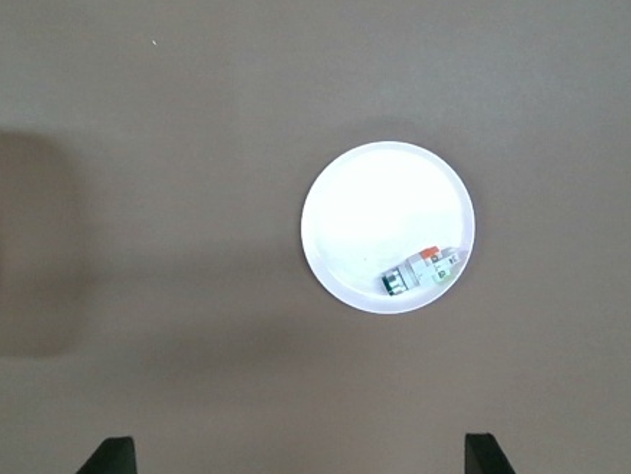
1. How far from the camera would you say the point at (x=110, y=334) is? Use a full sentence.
The camera sees the point at (x=110, y=334) at a depth of 651 millimeters.
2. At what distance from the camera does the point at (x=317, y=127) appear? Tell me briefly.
The point at (x=317, y=127) sits 605 millimeters from the camera.
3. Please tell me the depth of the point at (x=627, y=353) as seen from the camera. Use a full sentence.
The camera's distance to the point at (x=627, y=353) comes out to 616 millimeters.
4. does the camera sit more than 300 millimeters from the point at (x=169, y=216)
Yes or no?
yes
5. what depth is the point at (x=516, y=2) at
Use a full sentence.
The camera's distance to the point at (x=516, y=2) comes out to 575 millimeters.
